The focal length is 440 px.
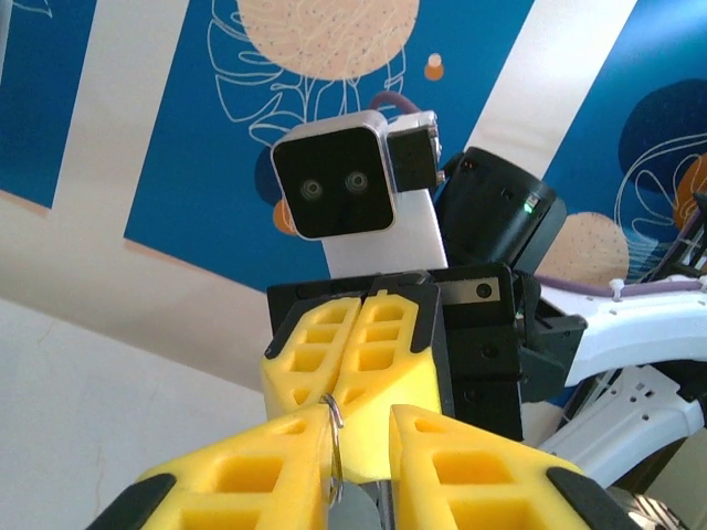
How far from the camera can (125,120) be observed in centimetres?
61.1

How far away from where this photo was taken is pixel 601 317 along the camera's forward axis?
0.304 meters

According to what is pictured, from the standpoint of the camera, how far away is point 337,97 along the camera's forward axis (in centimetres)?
60.1

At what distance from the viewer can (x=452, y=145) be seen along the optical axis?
24.37 inches

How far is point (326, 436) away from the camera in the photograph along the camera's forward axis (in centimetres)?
8.2

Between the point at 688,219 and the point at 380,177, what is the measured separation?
2.270 feet

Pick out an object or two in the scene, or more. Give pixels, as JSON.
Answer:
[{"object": "wire ring", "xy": [334, 417]}]

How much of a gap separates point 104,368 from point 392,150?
1.869 ft

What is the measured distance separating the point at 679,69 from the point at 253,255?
25.83 inches

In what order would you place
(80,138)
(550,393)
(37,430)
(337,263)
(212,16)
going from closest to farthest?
(337,263), (550,393), (37,430), (212,16), (80,138)

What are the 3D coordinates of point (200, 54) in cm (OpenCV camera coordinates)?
(-20.9, -28.5, 58.6)

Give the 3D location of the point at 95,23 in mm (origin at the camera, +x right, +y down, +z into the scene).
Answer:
(-346, -322, 575)

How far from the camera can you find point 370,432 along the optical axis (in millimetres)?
104

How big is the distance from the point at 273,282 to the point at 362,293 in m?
0.524

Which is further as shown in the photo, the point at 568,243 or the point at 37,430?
the point at 568,243

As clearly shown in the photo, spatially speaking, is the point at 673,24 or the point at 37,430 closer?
the point at 37,430

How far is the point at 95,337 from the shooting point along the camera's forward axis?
62.2 centimetres

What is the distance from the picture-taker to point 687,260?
638mm
